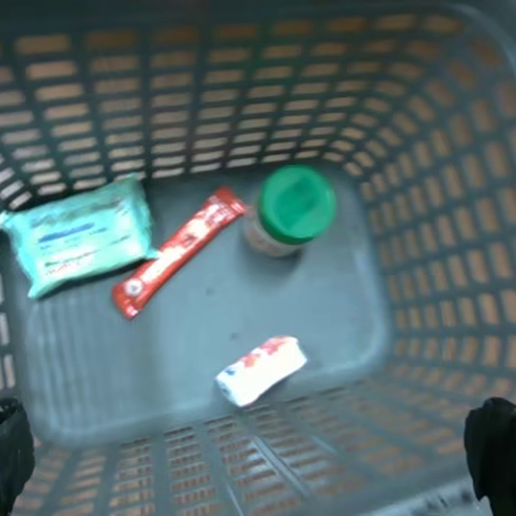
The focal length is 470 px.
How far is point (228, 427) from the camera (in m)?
0.384
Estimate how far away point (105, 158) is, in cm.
38.3
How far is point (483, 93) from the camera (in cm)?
31.1
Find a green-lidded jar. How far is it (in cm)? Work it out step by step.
Location: (288, 211)
Edges: (263, 187), (314, 237)
Size in pixels = √((314 − 263)² + (237 − 187)²) = 71 px
Real size ≈ 6.0 cm
Depth = focal length × real size / size in pixels = 470 × 6.0 / 71 = 39.7 cm
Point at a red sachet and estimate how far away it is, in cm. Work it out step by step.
Location: (178, 254)
Edges: (119, 307), (235, 196)
Size in pixels = √((235 − 119)² + (307 − 196)²) = 161 px
Real size ≈ 15.3 cm
Depth = focal length × real size / size in pixels = 470 × 15.3 / 161 = 44.7 cm
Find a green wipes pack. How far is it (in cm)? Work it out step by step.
Location: (76, 235)
Edges: (16, 257), (149, 213)
Size in pixels = √((149 − 16)² + (257 − 213)²) = 140 px
Real size ≈ 11.9 cm
Depth = focal length × real size / size in pixels = 470 × 11.9 / 140 = 40.0 cm
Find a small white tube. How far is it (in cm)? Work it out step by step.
Location: (261, 369)
Edges: (225, 395), (299, 342)
Size in pixels = √((299 − 225)² + (395 − 342)²) = 91 px
Real size ≈ 7.7 cm
Depth = focal length × real size / size in pixels = 470 × 7.7 / 91 = 39.8 cm
